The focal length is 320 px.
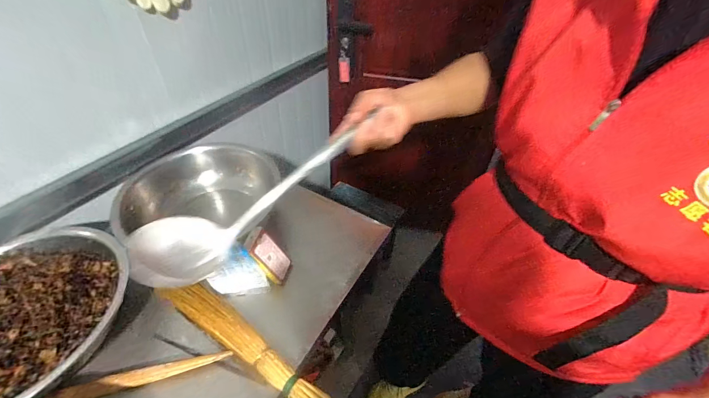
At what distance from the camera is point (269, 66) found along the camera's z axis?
3.578 feet

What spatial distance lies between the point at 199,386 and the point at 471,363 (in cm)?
84.7

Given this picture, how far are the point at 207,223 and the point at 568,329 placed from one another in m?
0.525

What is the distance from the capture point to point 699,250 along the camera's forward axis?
295mm

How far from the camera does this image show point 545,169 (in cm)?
37.5

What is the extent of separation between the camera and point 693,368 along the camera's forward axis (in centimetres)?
61.4

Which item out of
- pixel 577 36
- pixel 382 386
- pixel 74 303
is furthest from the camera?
pixel 382 386

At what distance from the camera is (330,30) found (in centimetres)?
118.3

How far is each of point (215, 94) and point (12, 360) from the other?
2.374ft

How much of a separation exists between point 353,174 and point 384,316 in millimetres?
606

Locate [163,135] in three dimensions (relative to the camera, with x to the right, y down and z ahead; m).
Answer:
(-0.498, -0.164, 0.842)

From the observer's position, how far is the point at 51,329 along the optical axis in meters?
0.536

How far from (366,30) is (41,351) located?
1.187 meters

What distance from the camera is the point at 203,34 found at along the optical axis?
0.857m

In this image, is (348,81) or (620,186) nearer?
(620,186)

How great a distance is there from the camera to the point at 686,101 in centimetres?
28.9

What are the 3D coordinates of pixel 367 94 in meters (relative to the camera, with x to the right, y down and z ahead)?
(0.018, -0.155, 0.481)

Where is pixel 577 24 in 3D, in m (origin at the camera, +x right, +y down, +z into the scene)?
(0.236, -0.184, 0.343)

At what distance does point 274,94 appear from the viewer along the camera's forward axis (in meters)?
1.150

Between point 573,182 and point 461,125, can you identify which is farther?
point 461,125

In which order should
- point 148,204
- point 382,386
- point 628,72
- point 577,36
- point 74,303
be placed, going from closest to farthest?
point 628,72, point 577,36, point 74,303, point 148,204, point 382,386

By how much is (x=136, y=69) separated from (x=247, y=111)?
0.357 meters

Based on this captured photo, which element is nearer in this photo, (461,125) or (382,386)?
(461,125)
